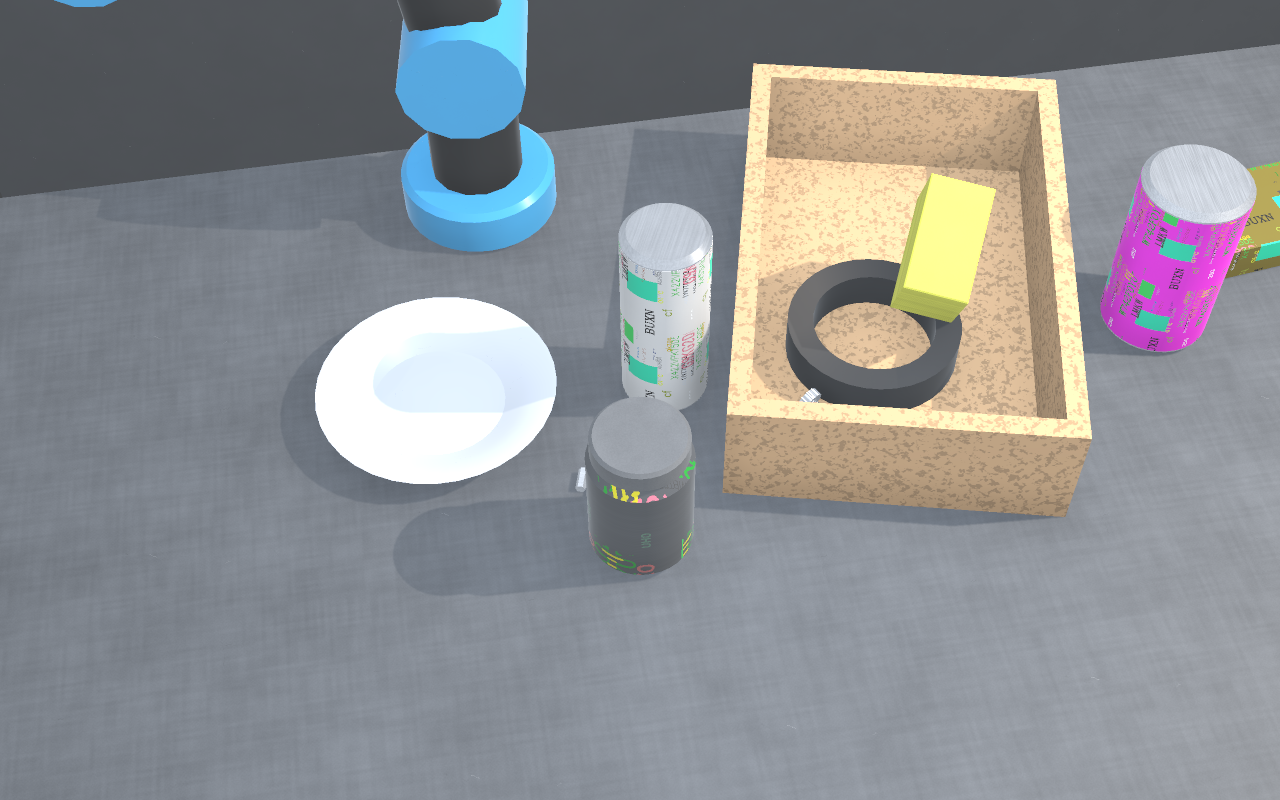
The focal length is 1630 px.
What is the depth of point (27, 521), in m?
0.95
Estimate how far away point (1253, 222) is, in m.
1.06
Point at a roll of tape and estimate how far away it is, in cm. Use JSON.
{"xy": [851, 377], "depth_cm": 98.1}
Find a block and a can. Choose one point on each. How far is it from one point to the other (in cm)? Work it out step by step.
Block: pixel (943, 248), depth ≈ 95.3 cm
Can: pixel (665, 303), depth ≈ 91.7 cm
Difference in the image plane ≈ 16.7 cm
Depth difference = 95.3 - 91.7 = 3.6 cm
Straight-line distance = √(difference in the image plane² + depth difference²) = √(16.7² + 3.6²) = 17.1 cm
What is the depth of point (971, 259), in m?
0.95
